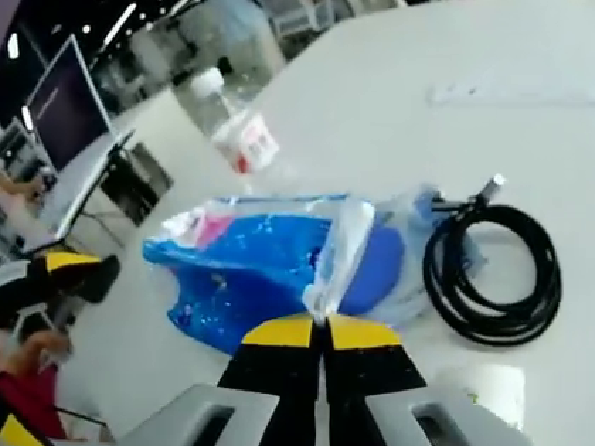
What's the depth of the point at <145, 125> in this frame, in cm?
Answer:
around 164.4 cm
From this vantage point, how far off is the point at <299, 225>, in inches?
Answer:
around 5.2 in
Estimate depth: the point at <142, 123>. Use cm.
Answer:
around 163.1 cm
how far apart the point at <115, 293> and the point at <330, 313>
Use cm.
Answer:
around 44.1 cm
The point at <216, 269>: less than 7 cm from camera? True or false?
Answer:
false
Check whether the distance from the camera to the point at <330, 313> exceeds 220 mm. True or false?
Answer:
false
